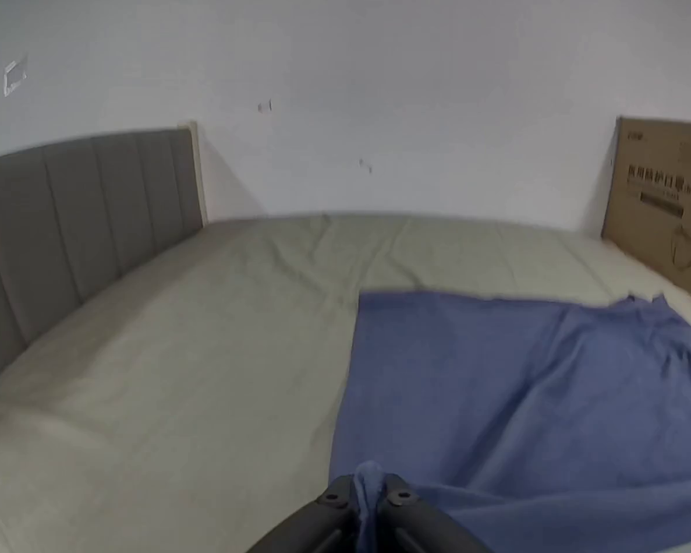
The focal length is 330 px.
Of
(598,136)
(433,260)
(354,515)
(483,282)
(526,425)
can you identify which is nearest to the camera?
(354,515)

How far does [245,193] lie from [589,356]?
112.7cm

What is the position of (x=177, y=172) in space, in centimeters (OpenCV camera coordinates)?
(-52.4, -34.4, 94.5)

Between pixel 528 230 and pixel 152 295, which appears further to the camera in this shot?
pixel 528 230

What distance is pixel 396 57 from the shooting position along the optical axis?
0.946 m

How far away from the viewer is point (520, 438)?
228mm

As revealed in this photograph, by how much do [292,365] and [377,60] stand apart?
1021 mm

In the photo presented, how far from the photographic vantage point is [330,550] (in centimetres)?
6.0

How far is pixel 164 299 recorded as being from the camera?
0.540 metres

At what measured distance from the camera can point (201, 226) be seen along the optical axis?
111.5 centimetres

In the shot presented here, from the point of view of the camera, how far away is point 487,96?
0.958 metres

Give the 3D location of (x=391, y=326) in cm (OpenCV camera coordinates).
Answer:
(5.9, 6.2, 41.6)

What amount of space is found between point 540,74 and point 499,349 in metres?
1.086

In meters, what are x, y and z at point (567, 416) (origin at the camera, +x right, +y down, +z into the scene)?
(0.211, 0.124, 0.247)

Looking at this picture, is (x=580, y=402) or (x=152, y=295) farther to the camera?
(x=152, y=295)

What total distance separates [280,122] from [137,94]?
1.974 feet

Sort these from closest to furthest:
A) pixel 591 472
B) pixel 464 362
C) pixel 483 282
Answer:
pixel 591 472
pixel 464 362
pixel 483 282

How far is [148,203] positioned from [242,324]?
60.5cm

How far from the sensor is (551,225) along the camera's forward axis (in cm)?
109.2

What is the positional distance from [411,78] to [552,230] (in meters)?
0.709

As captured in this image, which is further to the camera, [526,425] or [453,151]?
[453,151]

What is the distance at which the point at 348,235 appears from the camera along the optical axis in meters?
0.844

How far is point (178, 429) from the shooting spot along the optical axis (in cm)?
26.1
